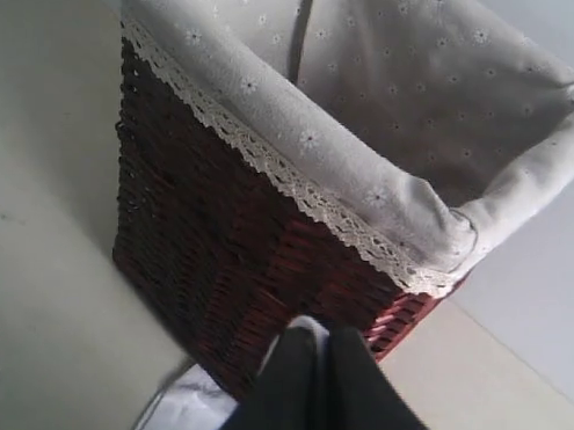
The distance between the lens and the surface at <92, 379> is 0.557 meters.
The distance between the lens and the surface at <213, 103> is 0.351 meters.
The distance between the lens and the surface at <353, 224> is 0.311 meters.
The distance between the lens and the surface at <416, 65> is 0.510 meters.
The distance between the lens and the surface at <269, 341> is 0.453 meters.
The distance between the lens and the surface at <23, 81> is 0.782 meters.
